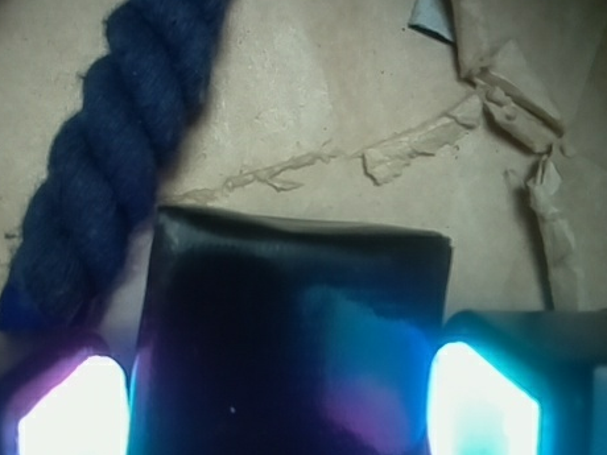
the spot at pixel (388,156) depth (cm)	8.2
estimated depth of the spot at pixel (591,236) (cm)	8.8
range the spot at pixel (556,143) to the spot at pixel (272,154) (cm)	5.5
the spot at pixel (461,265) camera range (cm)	8.4
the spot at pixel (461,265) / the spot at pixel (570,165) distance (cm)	3.0
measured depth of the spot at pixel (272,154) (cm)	7.8
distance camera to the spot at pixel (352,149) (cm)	8.1
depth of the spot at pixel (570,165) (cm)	8.8
